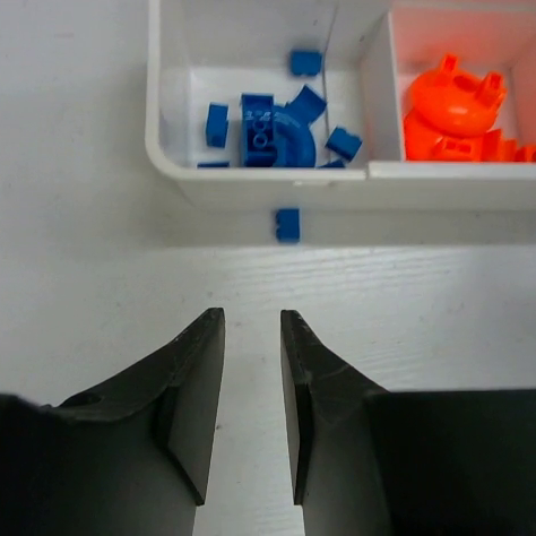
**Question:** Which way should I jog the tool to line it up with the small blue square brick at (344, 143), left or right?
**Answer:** Right

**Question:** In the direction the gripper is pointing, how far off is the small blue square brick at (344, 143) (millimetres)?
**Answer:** 105 millimetres

